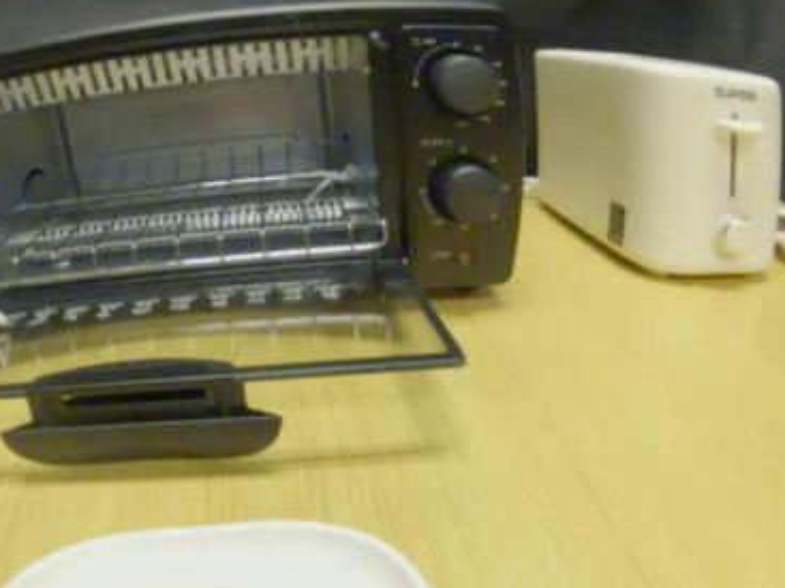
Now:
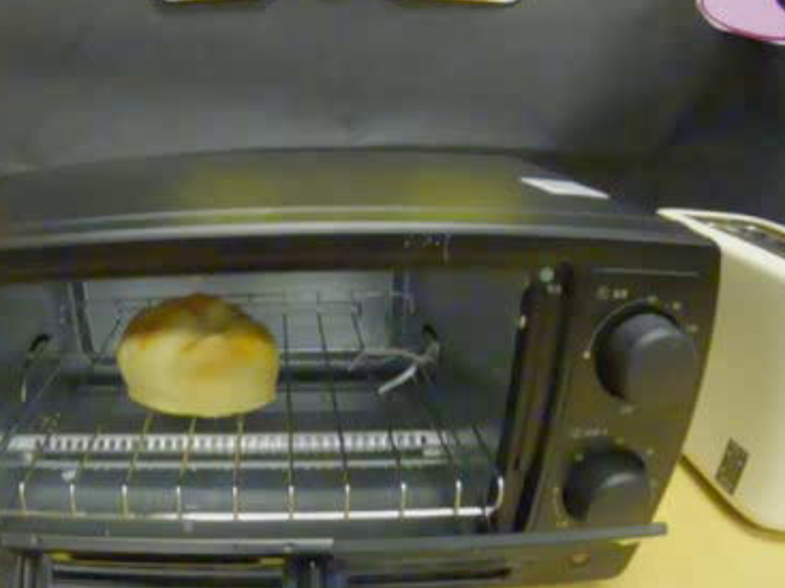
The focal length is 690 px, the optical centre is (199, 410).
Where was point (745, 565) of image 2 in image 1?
[654, 307]
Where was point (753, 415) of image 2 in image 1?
[622, 177]
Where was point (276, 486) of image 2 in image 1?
[212, 247]
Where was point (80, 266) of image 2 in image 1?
[61, 58]
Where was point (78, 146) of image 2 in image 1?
hidden
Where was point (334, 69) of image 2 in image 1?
out of view
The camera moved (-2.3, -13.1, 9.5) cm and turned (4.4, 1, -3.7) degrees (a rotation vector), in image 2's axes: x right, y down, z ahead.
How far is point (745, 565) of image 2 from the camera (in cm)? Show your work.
Match in image 1: (654, 307)
Lens distortion: too large to triangulate
Estimated depth ≈ 27.4 cm
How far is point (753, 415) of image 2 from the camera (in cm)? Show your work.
Match in image 1: (622, 177)
Lens distortion: too large to triangulate
Estimated depth ≈ 28.7 cm
